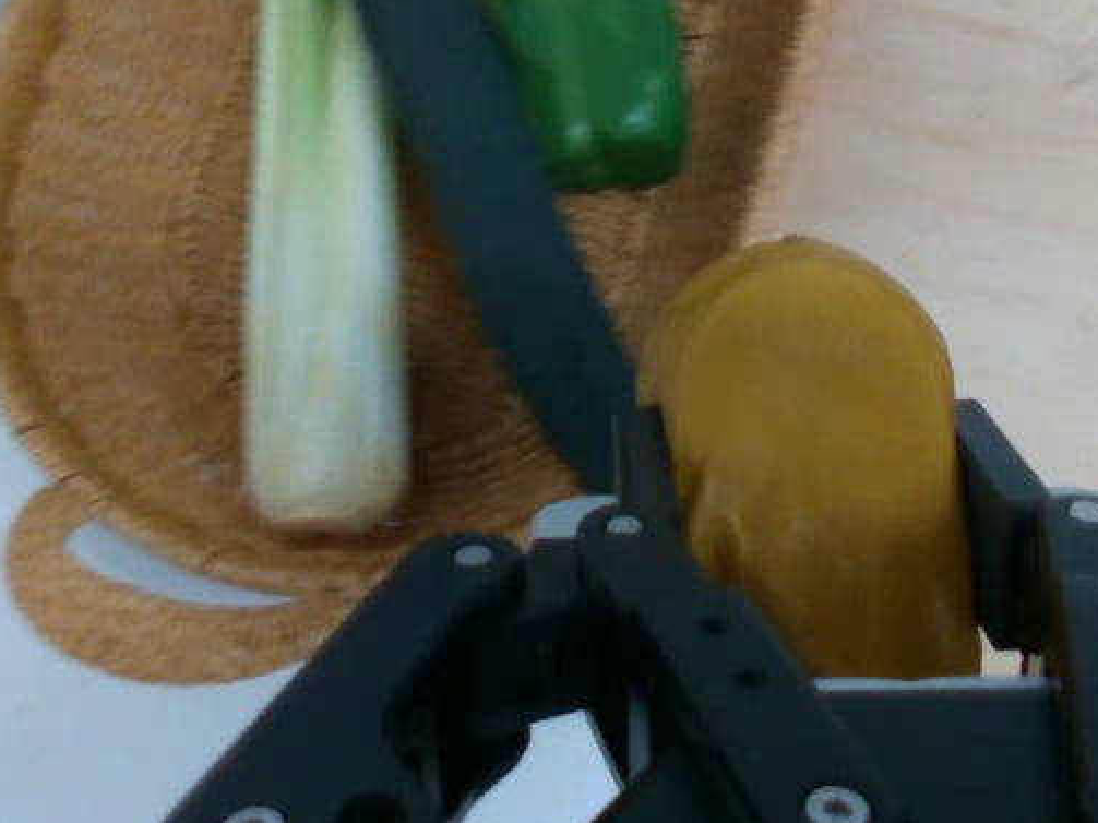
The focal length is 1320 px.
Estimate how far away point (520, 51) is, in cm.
43.2
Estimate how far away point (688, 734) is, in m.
0.108
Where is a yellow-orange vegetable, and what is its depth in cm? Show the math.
Pixel: (817, 461)
Edges: (675, 477), (953, 449)
Apparent span = sqrt((953 - 675)**2 + (477 - 449)**2) = 279 px
True span ~ 3.6 cm
Distance = focal length * true span / apparent span = 1320 * 3.6 / 279 = 17.0 cm
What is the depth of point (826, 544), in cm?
16.4
